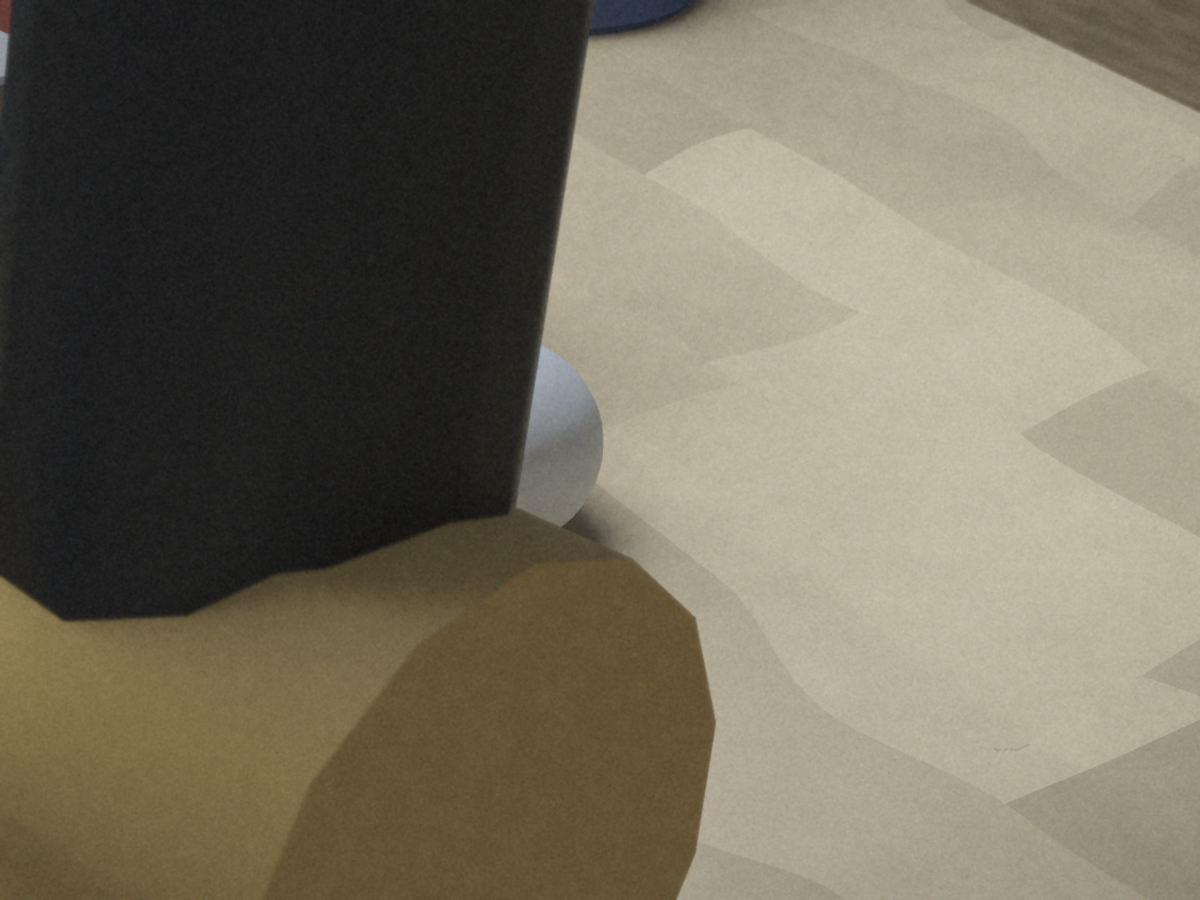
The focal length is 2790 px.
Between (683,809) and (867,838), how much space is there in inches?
6.97

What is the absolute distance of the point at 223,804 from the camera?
0.298m

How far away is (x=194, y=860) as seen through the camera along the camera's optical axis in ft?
0.979

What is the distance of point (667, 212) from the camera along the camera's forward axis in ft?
2.482

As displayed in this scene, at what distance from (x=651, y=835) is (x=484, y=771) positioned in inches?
1.64

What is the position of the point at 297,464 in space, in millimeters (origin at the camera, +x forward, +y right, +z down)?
(307, -33, 2)

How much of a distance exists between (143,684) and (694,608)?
0.295 m

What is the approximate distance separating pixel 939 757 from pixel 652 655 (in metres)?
0.221

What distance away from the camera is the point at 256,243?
0.298 metres

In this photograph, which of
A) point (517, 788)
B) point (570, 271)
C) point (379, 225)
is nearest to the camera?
point (379, 225)

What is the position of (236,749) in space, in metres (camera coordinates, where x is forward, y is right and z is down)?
(0.299, -0.039, 0.032)

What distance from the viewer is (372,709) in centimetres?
29.7

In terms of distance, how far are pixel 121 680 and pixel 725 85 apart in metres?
0.544

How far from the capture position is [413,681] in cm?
30.1

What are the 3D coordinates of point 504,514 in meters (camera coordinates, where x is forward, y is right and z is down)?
(0.332, -0.011, 0.008)

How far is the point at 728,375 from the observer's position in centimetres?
68.0

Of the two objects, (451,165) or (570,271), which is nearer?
(451,165)

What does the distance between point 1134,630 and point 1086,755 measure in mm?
46

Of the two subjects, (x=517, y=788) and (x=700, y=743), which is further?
(x=700, y=743)

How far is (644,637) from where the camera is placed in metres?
0.336

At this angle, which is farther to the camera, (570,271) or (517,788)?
(570,271)

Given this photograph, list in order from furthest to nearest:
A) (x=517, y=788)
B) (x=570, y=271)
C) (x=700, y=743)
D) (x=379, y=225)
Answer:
(x=570, y=271) → (x=700, y=743) → (x=517, y=788) → (x=379, y=225)

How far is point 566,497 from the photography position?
59.6cm
